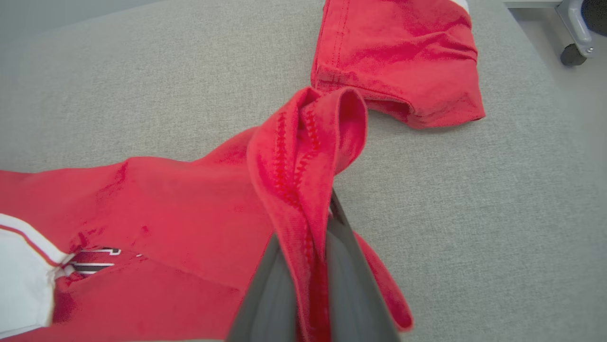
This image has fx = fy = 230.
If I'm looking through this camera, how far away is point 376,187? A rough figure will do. 207 millimeters
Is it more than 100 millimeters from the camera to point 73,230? yes
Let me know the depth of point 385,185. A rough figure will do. 206 millimeters
